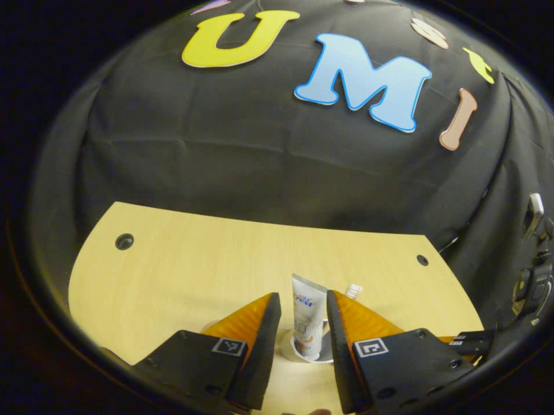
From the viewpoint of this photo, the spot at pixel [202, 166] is 22.1 inches away.
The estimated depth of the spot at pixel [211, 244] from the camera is 17.3 inches.
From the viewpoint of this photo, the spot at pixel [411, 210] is 25.2 inches away.
